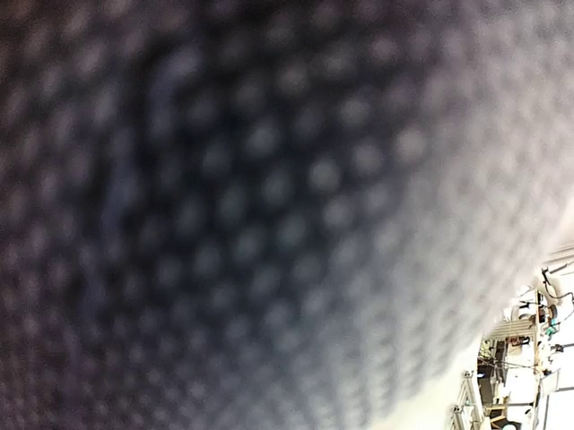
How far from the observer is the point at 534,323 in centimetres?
201.4

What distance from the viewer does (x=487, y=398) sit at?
185.9 cm
